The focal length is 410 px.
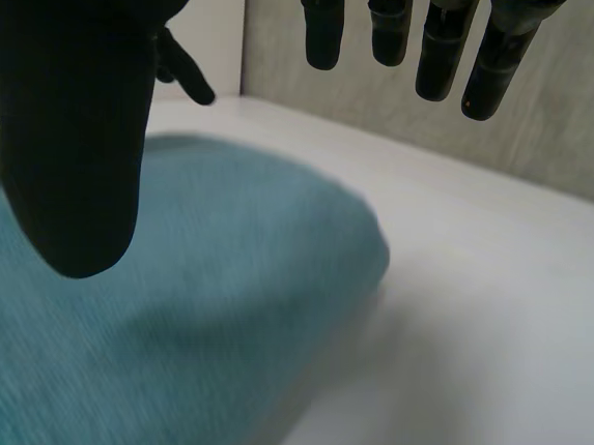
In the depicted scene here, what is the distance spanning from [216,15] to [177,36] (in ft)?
0.31

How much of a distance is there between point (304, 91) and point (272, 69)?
0.10m

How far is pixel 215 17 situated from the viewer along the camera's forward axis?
0.77 m

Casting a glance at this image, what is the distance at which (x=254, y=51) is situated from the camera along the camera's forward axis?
33.22 inches

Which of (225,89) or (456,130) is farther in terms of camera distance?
(225,89)

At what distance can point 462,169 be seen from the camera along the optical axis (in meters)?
0.58

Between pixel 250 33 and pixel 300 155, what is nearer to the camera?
pixel 300 155

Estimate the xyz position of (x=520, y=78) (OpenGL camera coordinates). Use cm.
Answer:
(29.9, 19.3, -52.7)

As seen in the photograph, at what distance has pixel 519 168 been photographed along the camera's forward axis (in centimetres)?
56.0

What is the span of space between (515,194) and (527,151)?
7.5 centimetres

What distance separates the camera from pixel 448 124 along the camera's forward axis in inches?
24.12

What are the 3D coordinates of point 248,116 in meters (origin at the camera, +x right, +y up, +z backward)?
(-0.087, 0.191, -0.730)

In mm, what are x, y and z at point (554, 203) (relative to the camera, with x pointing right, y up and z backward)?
(325, 24, -504)

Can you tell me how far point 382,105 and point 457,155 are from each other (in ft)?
0.51

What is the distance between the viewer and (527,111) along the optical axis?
53.4cm

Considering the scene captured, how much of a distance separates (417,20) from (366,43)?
9.5 cm

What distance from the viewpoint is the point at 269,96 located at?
850 millimetres

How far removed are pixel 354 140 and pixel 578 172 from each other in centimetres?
32.1

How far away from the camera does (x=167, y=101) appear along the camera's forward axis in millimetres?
753

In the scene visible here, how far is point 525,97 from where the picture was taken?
20.92 inches
